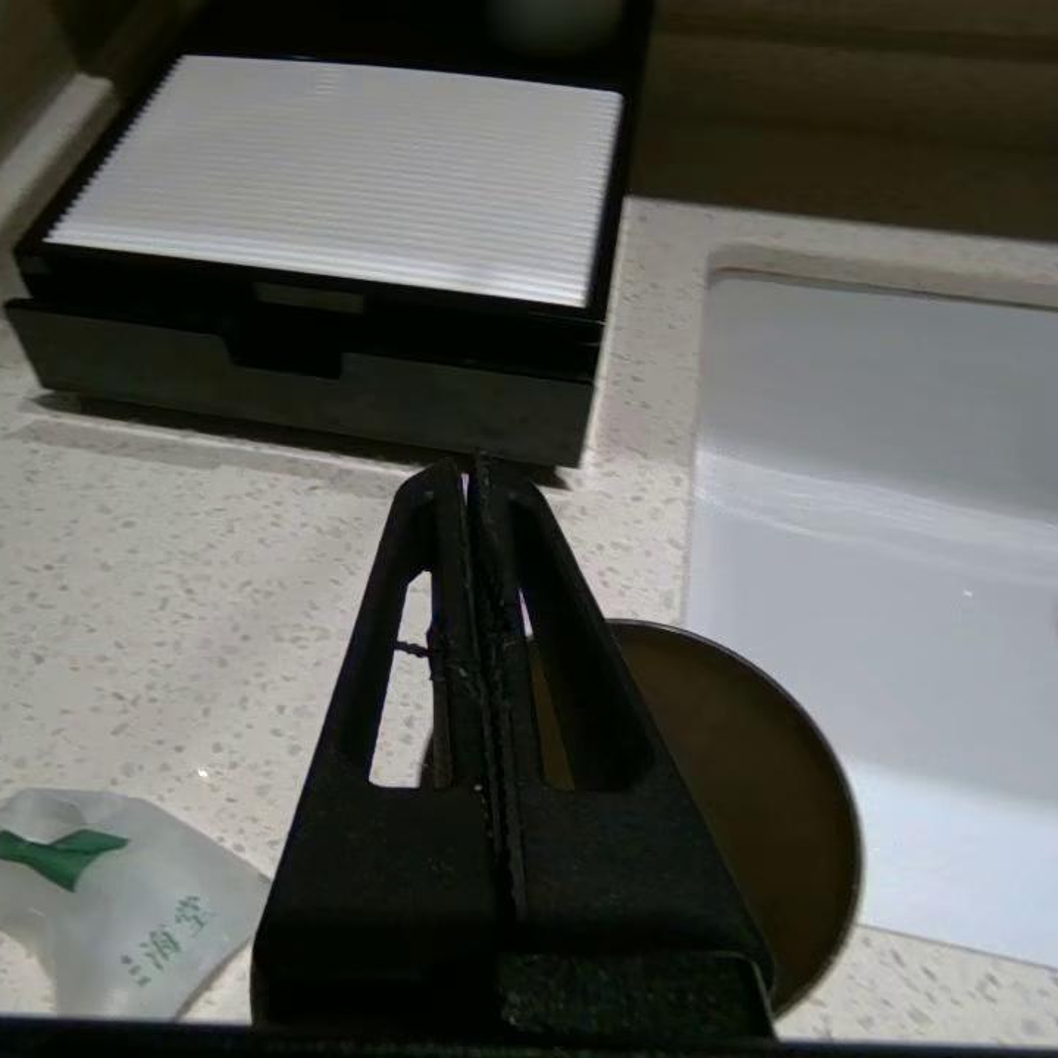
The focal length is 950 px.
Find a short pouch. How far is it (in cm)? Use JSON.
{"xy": [91, 895], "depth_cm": 24.6}
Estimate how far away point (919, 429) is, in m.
0.451
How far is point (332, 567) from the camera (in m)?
0.337
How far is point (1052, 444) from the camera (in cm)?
44.1
